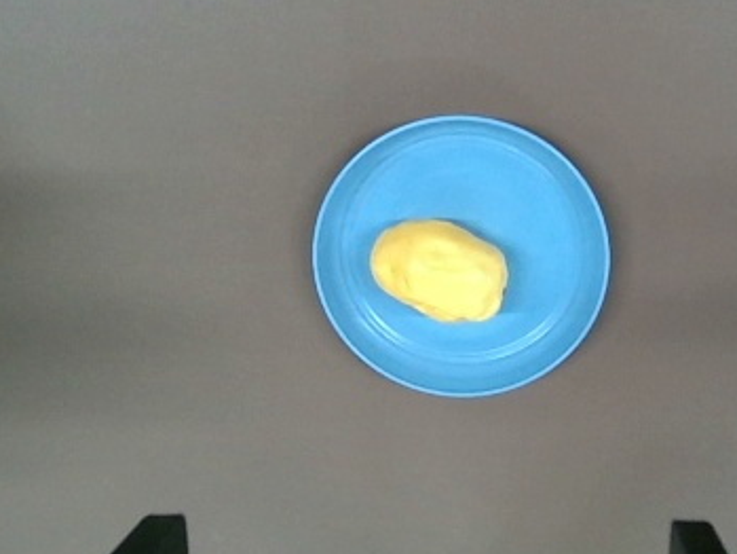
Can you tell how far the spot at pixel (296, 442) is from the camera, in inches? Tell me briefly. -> From the viewpoint of this photo, the spot at pixel (296, 442) is 24.9 inches away.
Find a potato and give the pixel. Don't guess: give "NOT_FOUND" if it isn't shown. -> (440, 269)
